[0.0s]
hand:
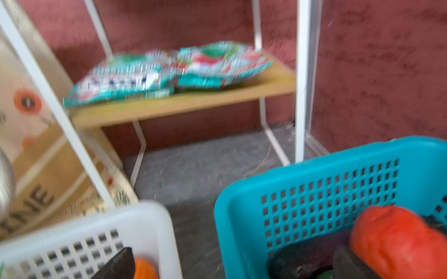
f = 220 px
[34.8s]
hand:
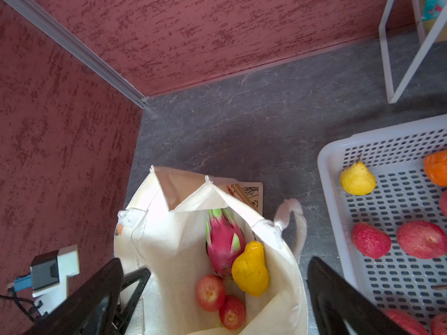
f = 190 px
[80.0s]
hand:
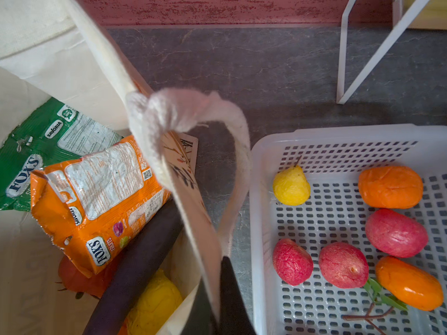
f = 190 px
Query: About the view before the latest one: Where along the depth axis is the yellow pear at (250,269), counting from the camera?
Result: 0.349 meters
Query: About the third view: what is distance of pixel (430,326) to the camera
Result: 0.268 meters
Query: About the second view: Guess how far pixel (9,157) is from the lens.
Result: 0.419 meters
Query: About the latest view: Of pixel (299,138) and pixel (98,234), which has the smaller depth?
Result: pixel (98,234)
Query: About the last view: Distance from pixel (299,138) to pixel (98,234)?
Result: 0.249 meters
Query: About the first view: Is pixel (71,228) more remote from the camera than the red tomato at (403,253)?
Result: yes
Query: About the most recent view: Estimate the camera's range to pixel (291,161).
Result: 0.296 meters
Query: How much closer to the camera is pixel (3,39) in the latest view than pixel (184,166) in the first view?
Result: 0.334 meters
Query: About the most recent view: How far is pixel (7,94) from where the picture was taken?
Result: 0.145 meters
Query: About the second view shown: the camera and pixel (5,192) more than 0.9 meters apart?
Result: no
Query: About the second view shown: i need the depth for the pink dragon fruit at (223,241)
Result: 0.391 meters
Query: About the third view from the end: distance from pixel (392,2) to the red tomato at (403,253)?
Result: 0.284 meters
